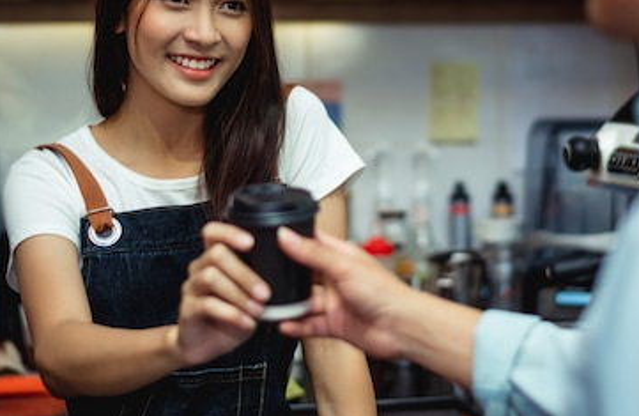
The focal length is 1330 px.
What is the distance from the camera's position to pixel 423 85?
3137 mm

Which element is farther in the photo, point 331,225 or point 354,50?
point 354,50

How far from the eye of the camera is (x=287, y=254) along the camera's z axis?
3.96ft

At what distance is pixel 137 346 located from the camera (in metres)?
1.53

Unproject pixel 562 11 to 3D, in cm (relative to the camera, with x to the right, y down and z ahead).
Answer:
(58, -47, 312)

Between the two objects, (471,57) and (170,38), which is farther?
(471,57)

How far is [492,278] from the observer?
299 cm

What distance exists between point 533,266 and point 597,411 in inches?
79.6

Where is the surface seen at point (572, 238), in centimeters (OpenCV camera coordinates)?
(57, 7, 300)

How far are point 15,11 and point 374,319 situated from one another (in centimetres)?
186

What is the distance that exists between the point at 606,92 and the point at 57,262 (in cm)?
186

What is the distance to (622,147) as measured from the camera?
7.43 feet

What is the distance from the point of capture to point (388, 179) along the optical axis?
3.11 meters

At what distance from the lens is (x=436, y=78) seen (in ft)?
10.3

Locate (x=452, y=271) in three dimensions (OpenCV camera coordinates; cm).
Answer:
(29, 14, 289)

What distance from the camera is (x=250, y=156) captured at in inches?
72.0

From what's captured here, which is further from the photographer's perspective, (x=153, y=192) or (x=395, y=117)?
(x=395, y=117)

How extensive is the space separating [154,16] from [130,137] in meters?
0.18

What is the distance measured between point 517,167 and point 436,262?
1.32ft

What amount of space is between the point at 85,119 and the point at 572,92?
1.16m

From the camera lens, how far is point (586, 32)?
10.5ft
